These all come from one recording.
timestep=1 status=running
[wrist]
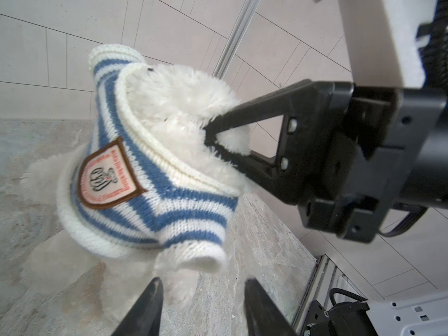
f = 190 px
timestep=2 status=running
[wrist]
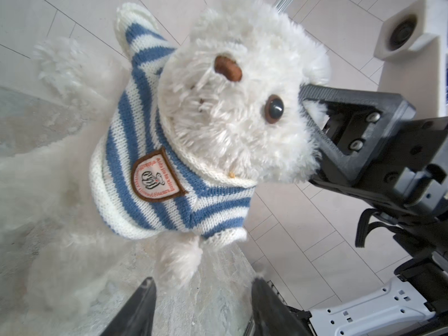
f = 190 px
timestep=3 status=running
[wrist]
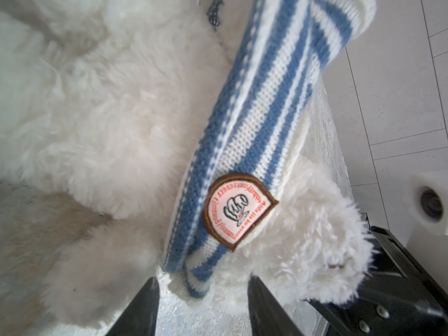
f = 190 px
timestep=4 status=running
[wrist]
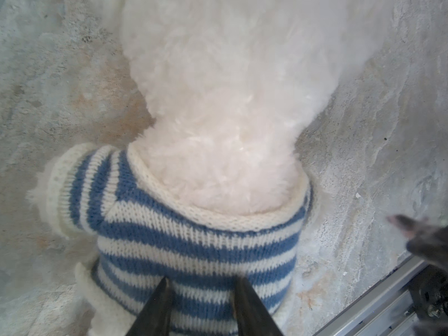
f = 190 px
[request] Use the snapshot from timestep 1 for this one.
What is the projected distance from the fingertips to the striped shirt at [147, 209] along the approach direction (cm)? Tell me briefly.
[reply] Approx. 3 cm.
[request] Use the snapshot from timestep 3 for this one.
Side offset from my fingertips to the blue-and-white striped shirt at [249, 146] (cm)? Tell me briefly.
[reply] Close to 2 cm right.
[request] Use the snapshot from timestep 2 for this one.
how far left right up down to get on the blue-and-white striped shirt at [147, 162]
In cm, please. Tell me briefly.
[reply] Adjust 3 cm left and 4 cm up.
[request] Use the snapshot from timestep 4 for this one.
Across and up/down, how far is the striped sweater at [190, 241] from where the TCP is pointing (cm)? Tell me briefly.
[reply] Approximately 0 cm left and 3 cm up.
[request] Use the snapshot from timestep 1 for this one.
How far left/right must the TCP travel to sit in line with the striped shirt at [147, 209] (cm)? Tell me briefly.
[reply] Estimate: 3 cm left.
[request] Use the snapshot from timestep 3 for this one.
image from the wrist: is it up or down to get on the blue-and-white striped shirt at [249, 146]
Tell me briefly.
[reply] In the picture, up.
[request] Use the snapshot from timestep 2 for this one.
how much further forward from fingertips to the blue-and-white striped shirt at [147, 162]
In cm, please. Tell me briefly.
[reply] The blue-and-white striped shirt at [147, 162]: 5 cm.
